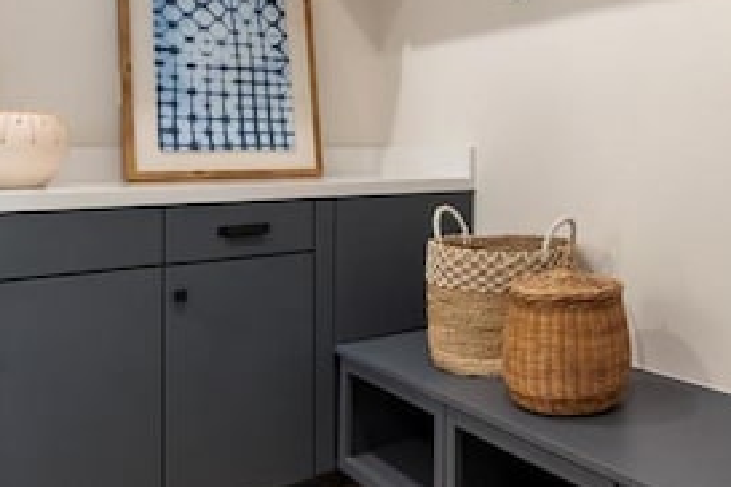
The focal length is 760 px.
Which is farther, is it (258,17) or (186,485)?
(258,17)

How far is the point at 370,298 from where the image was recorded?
238 cm

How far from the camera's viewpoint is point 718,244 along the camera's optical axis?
1637 mm

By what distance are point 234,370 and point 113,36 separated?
1112mm

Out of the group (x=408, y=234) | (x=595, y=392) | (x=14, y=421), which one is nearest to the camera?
(x=595, y=392)

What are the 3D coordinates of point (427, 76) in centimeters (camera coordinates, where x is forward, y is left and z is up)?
(269, -22, 60)

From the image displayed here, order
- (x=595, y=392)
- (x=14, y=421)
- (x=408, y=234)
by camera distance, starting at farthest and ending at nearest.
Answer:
(x=408, y=234)
(x=14, y=421)
(x=595, y=392)

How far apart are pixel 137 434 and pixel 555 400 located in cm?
105

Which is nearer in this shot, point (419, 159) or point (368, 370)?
point (368, 370)

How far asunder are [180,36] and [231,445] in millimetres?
1256

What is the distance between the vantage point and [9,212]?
1923 mm

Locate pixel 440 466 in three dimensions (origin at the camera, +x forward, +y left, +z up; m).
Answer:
(1.87, -0.19, -0.51)

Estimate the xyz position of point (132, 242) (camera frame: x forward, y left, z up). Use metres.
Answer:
(2.05, 0.54, 0.02)

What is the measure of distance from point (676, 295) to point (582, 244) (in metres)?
0.35

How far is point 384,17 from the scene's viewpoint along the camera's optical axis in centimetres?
292

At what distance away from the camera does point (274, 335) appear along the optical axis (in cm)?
225

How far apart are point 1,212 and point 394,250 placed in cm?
100

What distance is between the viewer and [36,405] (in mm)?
2008

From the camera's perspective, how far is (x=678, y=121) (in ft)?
5.54

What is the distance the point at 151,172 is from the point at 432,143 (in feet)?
2.90

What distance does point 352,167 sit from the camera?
295cm

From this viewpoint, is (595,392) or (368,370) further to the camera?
(368,370)

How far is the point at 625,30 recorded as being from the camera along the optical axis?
182 centimetres
